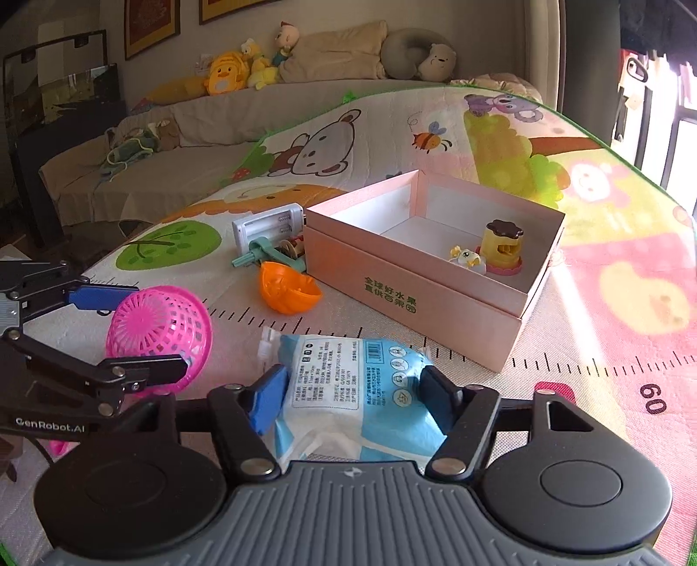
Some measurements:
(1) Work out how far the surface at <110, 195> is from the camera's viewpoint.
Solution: Maybe 105.7 centimetres.
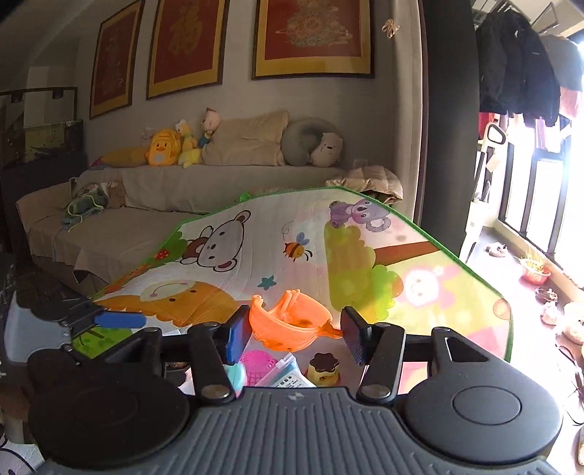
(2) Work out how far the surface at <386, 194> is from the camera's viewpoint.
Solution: Maybe 77.1 centimetres.
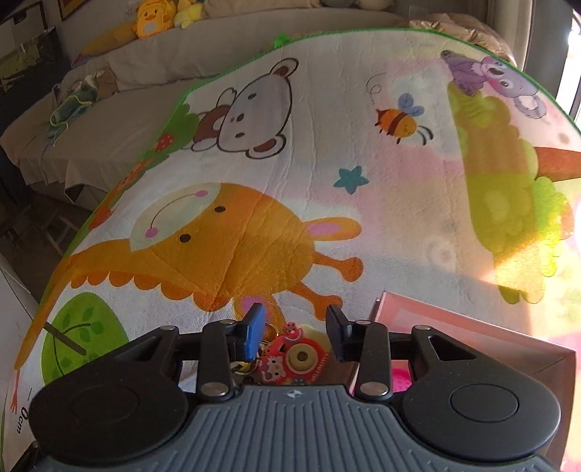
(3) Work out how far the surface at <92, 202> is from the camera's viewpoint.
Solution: Maybe 91.7 centimetres.
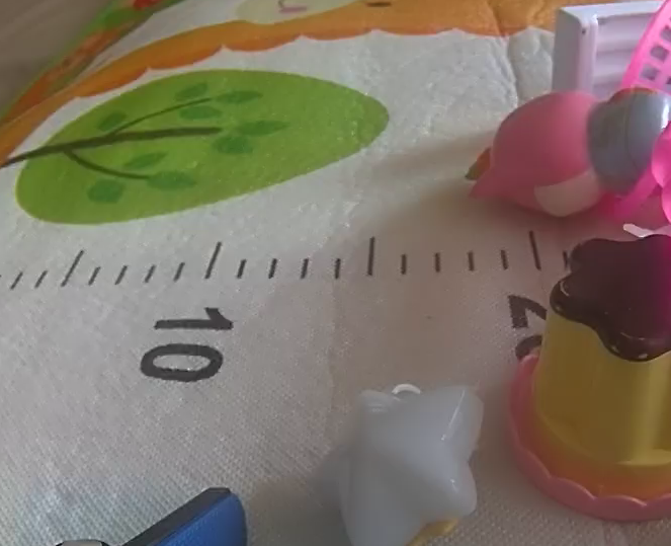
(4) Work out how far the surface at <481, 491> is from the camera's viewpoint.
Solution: Maybe 15.7 centimetres.
